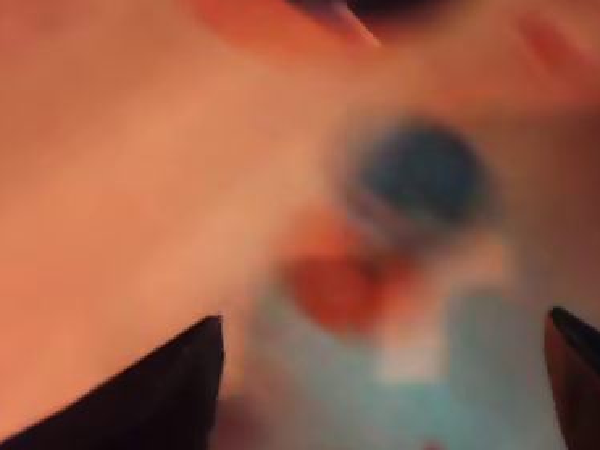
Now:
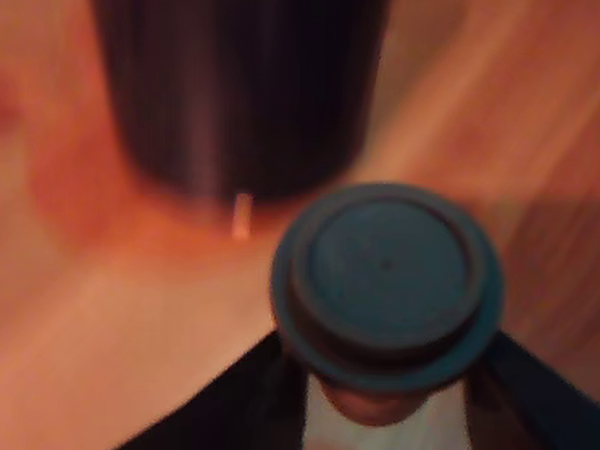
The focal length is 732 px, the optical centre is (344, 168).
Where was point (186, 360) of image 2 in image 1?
[310, 140]
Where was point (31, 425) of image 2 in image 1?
[182, 172]
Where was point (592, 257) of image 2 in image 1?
out of view
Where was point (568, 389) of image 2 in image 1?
on the gripper
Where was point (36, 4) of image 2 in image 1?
out of view
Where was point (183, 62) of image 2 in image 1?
out of view
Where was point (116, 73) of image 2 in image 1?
out of view
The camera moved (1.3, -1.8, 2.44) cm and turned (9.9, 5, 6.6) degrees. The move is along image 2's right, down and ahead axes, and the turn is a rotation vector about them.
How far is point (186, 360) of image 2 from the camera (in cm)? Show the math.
Same point in image 1: (310, 140)
Lens distortion: small
Corrected for the turn = (310, 140) rotated by (-9.9, -5, -6.6) degrees = (249, 275)
Shift in y = 275 - 360 = -85 px
Pixels from centre = 275 - 168 = 107 px
Depth = (focal length × move down - pixels from centre × move ahead) / shift = (732 × (-1.8) - 107 × 2.44) / (-85) = (-1317.6 - 261.08) / (-85) = -1578.68 / (-85) = 18.6 cm
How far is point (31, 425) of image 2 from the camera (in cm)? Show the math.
Same point in image 1: (182, 172)
Lens distortion: small
Corrected for the turn = (182, 172) rotated by (-9.9, -5, -6.6) degrees = (119, 325)
Shift in y = 325 - 425 = -100 px
Pixels from centre = 325 - 168 = 157 px
Depth = (focal length × move down - pixels from centre × move ahead) / shift = (732 × (-1.8) - 157 × 2.44) / (-100) = (-1317.6 - 383.08) / (-100) = -1700.68 / (-100) = 17.0 cm
